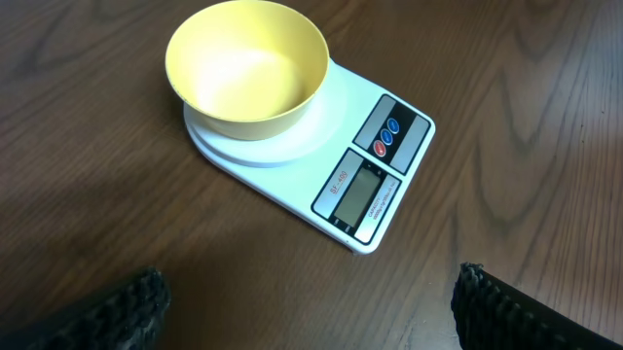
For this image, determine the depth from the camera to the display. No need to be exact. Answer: Looks like 260 millimetres.
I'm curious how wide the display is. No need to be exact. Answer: Roughly 19 millimetres.
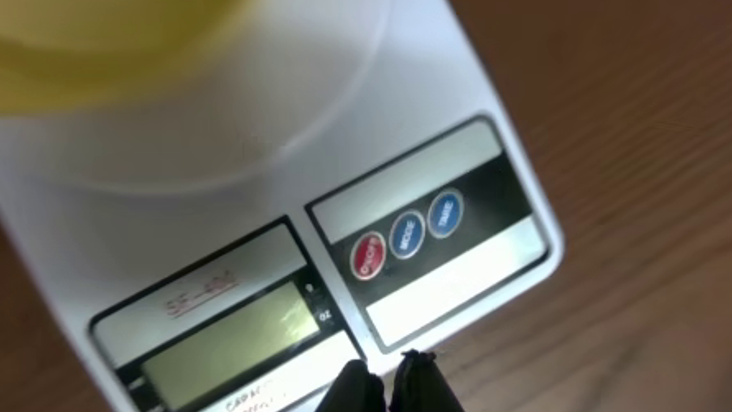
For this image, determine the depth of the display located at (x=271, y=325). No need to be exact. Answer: Looks like 166 millimetres.
